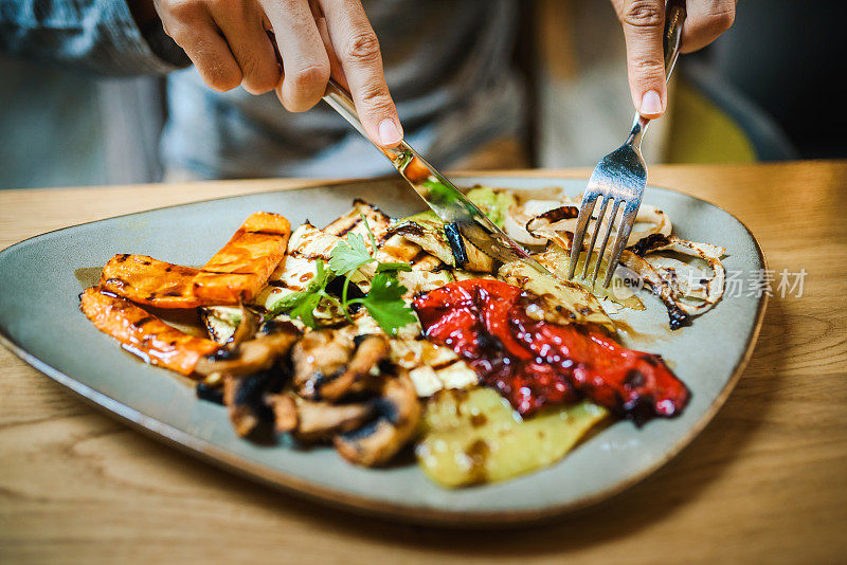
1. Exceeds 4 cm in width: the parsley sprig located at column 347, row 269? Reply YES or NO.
YES
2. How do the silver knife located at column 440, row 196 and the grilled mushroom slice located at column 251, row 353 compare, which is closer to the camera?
The grilled mushroom slice
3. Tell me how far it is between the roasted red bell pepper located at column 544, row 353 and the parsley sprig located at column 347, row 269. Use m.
0.084 m
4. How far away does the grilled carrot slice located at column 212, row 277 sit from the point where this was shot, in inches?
10.3 in
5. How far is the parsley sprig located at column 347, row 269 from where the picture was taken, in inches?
10.4 in
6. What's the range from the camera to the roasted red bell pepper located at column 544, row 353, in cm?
23.4 cm
